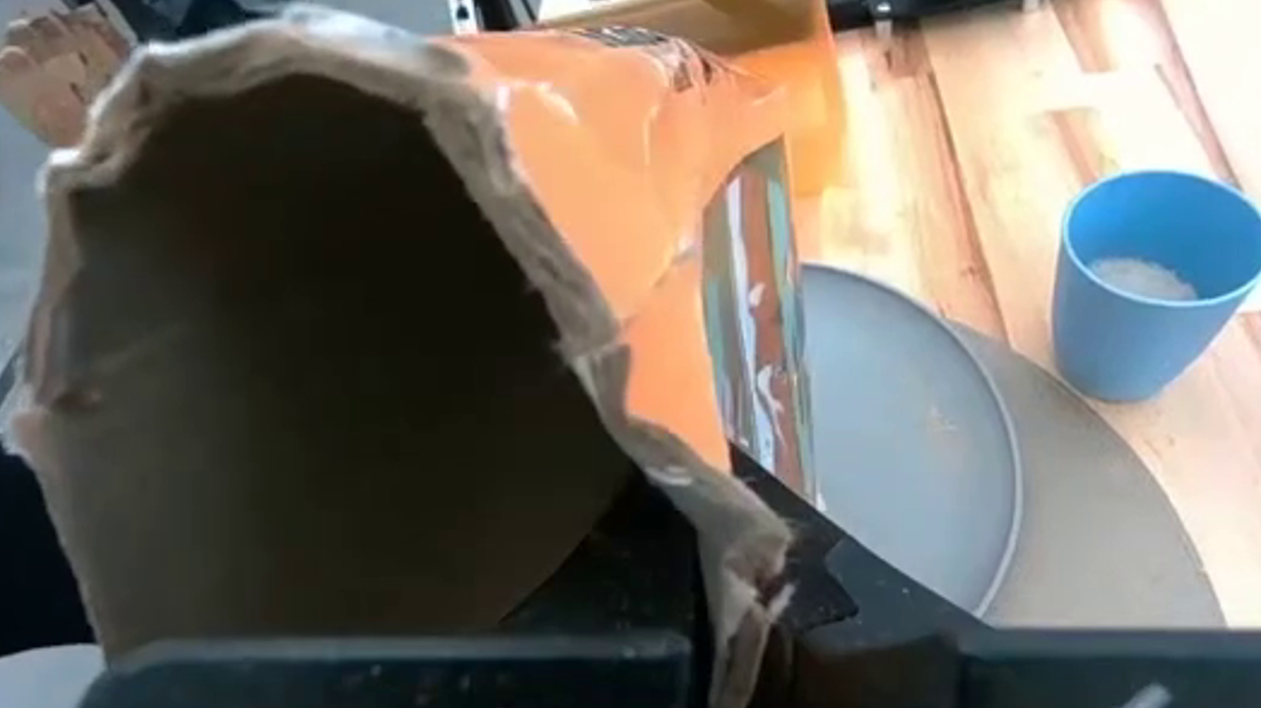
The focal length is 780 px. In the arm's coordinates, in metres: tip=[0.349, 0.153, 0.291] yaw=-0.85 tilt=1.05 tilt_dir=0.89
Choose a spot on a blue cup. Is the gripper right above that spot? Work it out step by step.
Blue cup: at (1163, 278)
Going straight down, the gripper lands: below the image
Error right in the image ≈ 0.195 m
Error up in the image ≈ 0.208 m
Image right, in the arm's axes = (cos(yaw), sin(yaw)) = (cos(-0.85), sin(-0.85)) = (0.660, -0.751)
Image up, in the arm's axes = (-sin(yaw), cos(yaw)) = (0.751, 0.660)
Move = error right · image right + error up · image up = 0.195 · (0.660, -0.751) + 0.208 · (0.751, 0.660) = (0.285, -0.009) m
Goal = tip + move = (0.349, 0.153) + (0.285, -0.009) = (0.634, 0.144) m
Distance to move = √(0.285² + (-0.009)²) = 0.285 m
Lined up (within 0.02 m)? 0.285 ≥ 0.02, so no
